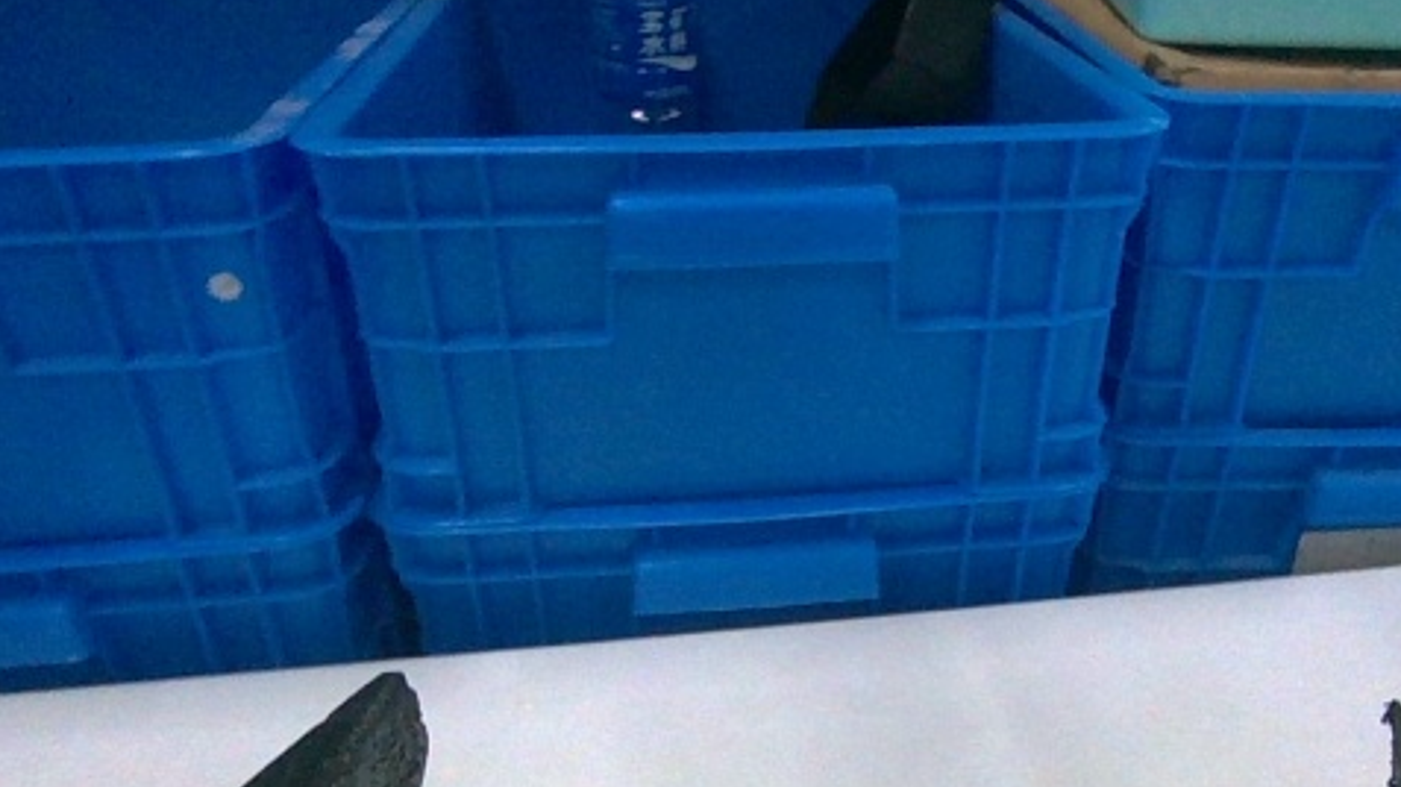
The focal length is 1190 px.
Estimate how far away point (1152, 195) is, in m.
0.50
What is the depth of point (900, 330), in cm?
46.2
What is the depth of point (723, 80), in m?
0.80
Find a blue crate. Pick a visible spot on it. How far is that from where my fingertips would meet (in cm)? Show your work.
Where the fingertips would meet: at (922, 717), depth ≈ 10.0 cm
Blue crate: at (756, 306), depth ≈ 45.1 cm
Ahead = object depth - fingertip depth = 45.1 - 10.0 = 35.1 cm
Right of the fingertips ≈ -3.3 cm
Down from the fingertips ≈ -7.7 cm
Total distance = √(ahead² + right² + down²) = √(35.1² + (-3.3)² + (-7.7)²) = 36.1 cm
